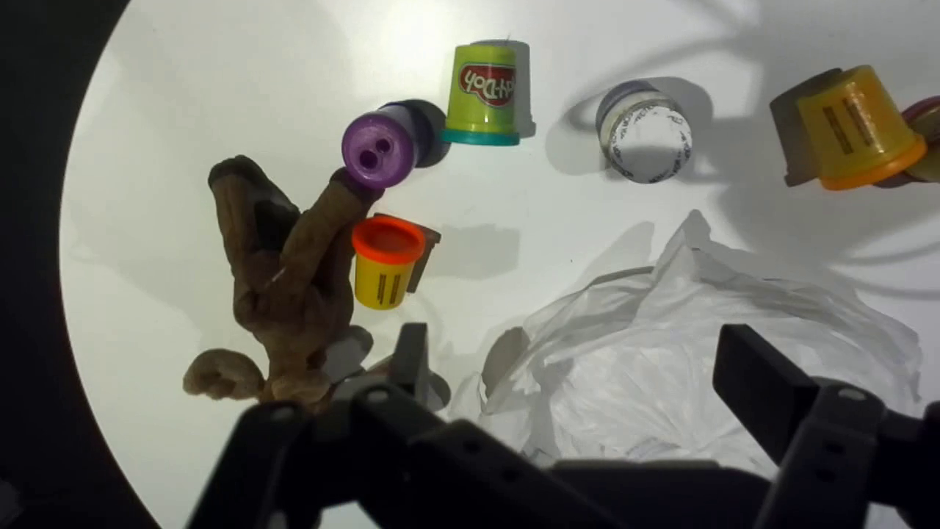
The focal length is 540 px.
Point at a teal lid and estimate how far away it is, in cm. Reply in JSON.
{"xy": [458, 137], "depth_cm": 31.8}
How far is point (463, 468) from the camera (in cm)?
8.6
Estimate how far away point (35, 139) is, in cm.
132.8
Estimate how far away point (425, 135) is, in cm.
35.3
